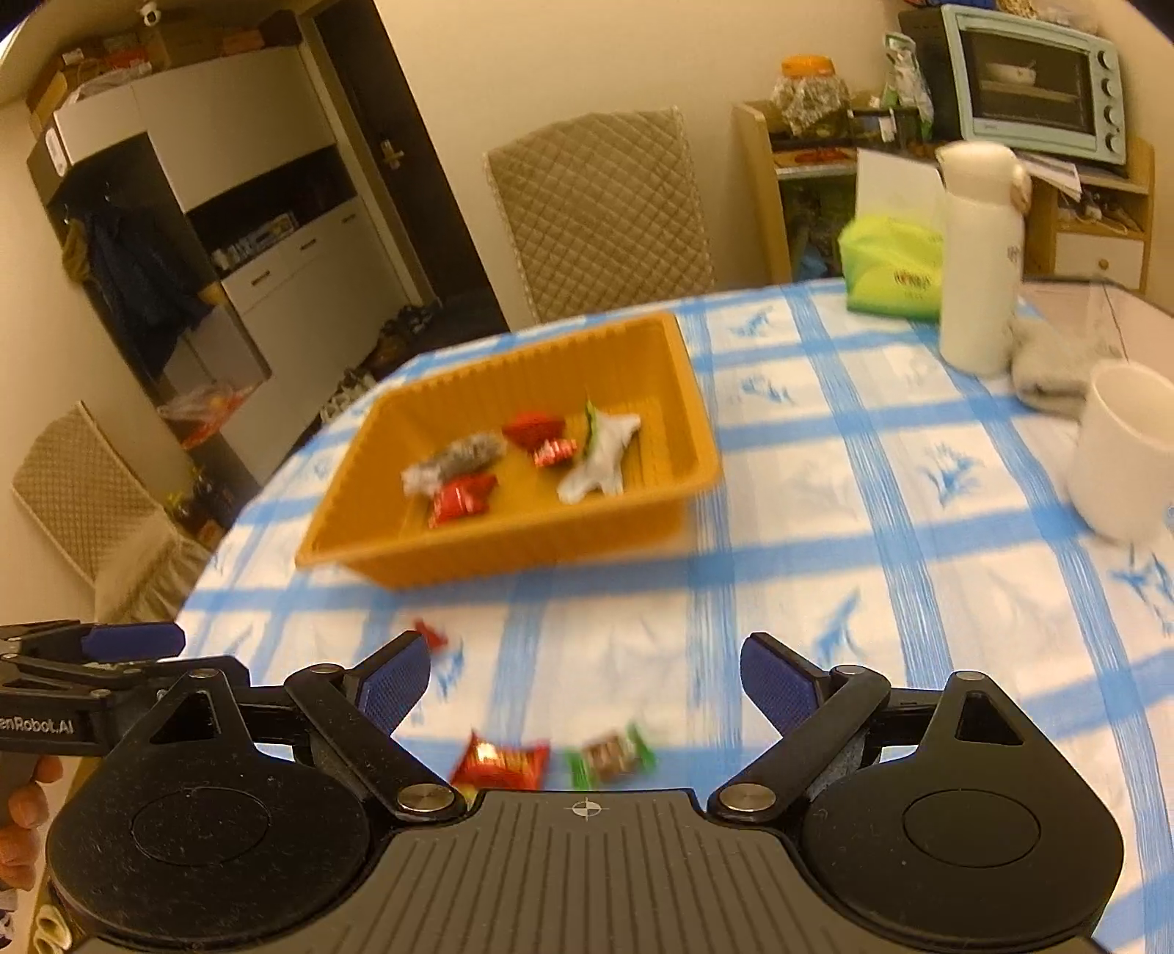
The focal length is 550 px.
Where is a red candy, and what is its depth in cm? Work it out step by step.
Location: (527, 432)
Edge pixels: (511, 441), (554, 417)
Span in pixels = √((554 − 511)² + (441 − 417)²) = 49 px
Actual span ≈ 3.8 cm
Distance from the camera = focal length × actual span / span in pixels = 550 × 3.8 / 49 = 42.7 cm
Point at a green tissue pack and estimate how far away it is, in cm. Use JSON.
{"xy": [890, 256], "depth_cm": 41.0}
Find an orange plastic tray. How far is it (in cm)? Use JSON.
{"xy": [629, 365], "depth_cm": 44.0}
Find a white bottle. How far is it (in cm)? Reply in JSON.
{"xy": [984, 177], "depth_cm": 25.0}
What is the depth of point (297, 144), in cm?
210.4
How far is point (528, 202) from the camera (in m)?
1.051
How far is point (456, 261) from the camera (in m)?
3.045
